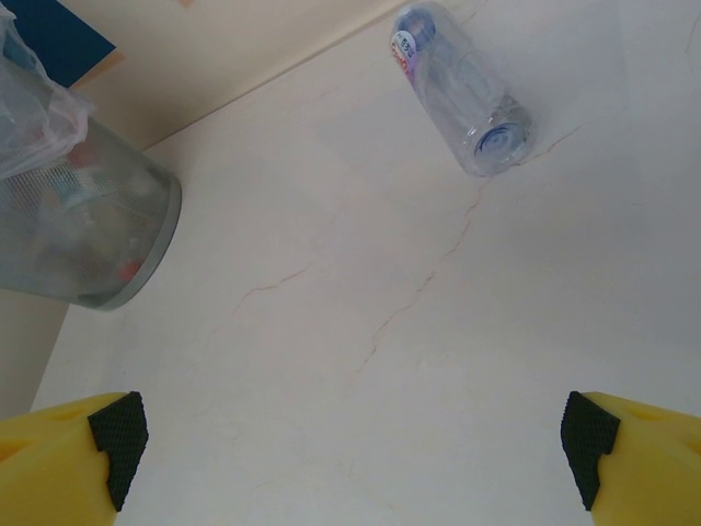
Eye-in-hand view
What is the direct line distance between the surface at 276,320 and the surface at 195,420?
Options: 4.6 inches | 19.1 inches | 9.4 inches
4.6 inches
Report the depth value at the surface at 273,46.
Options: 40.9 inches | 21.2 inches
21.2 inches
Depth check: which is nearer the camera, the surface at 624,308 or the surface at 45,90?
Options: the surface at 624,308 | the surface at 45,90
the surface at 624,308
